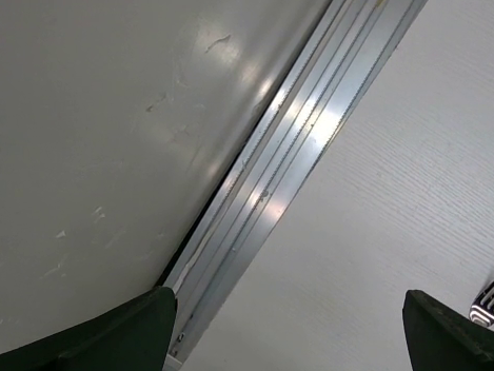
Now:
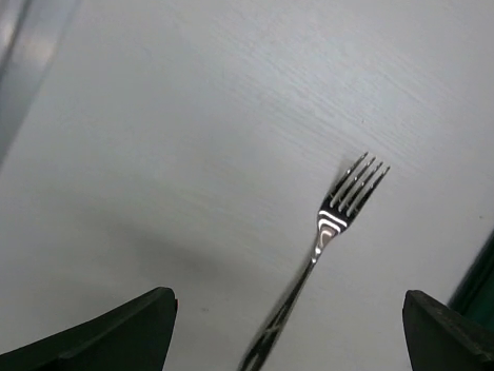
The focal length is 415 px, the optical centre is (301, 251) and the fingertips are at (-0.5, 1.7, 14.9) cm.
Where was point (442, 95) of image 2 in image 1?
out of view
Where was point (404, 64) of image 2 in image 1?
out of view
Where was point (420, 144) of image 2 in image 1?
out of view
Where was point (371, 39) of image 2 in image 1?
out of view
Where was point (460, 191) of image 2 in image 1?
out of view
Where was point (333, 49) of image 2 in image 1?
[488, 190]
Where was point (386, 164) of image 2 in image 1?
out of view
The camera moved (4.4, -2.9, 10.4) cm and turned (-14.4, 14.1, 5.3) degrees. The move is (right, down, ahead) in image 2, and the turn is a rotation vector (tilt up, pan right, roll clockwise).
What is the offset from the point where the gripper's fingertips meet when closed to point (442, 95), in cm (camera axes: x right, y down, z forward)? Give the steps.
In image 1: out of view, so can't triangulate
Depth by eye ≈ 28.5 cm
Right of the camera = (x − centre x) × depth ÷ focal length = (442 − 301) × 28.5 ÷ 415 = 9.7 cm
Down from the camera = (y − centre y) × depth ÷ focal length = (95 − 251) × 28.5 ÷ 415 = -10.7 cm
From the fingertips = (right, down, depth) − fingertips = (9.7, -10.7, 28.5) − (-0.5, 1.7, 14.9) = (10.2, -12.4, 13.6) cm
Is that point where the fingertips would close? no
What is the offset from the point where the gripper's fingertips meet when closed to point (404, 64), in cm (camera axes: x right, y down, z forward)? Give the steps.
In image 1: out of view, so can't triangulate
Depth by eye ≈ 27.6 cm
Right of the camera = (x − centre x) × depth ÷ focal length = (404 − 301) × 27.6 ÷ 415 = 6.9 cm
Down from the camera = (y − centre y) × depth ÷ focal length = (64 − 251) × 27.6 ÷ 415 = -12.4 cm
From the fingertips = (right, down, depth) − fingertips = (6.9, -12.4, 27.6) − (-0.5, 1.7, 14.9) = (7.4, -14.1, 12.7) cm
Is that point where the fingertips would close? no
